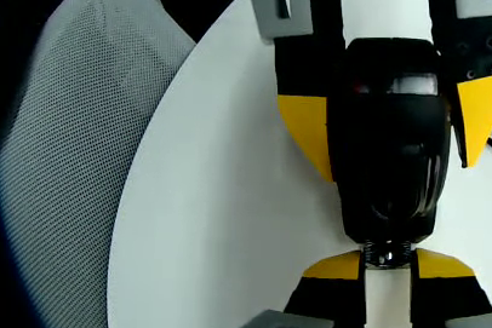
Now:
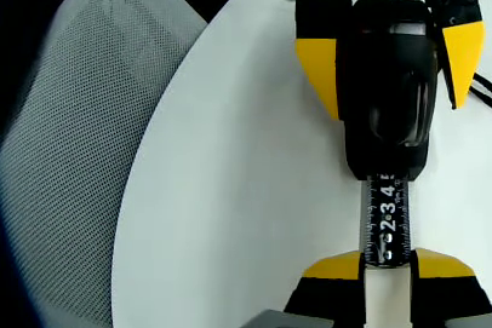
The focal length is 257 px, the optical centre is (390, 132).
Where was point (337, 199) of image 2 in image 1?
hidden
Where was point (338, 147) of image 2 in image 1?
[336, 203]
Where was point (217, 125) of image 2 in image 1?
[204, 168]
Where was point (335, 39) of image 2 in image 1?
[324, 97]
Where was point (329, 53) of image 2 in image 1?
[318, 115]
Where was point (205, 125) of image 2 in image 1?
[192, 166]
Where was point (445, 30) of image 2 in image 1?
[460, 86]
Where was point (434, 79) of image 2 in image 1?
[446, 146]
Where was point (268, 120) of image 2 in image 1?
[258, 167]
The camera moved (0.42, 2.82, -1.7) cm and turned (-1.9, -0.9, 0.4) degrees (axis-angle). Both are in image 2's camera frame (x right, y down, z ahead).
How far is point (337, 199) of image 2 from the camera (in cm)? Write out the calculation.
Same point in image 1: hidden, so can't triangulate
Estimated depth ≈ 14.6 cm
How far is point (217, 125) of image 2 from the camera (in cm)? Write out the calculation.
Same point in image 1: (204, 168)
Lens distortion: too large to triangulate
Estimated depth ≈ 17.3 cm
